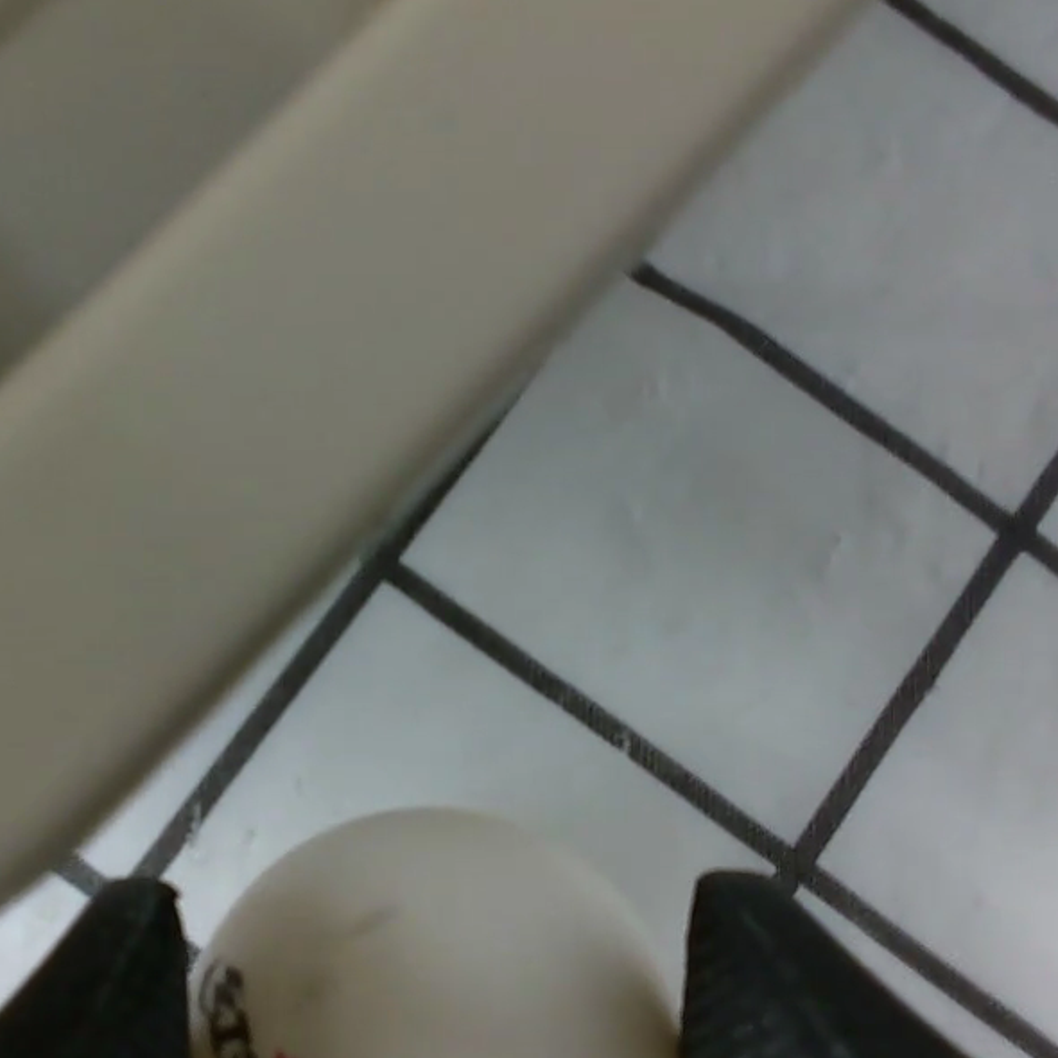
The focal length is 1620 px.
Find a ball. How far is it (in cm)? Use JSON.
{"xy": [436, 1028], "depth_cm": 10.5}
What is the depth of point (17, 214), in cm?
15.6
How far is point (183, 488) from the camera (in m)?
0.061
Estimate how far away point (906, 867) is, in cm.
15.2
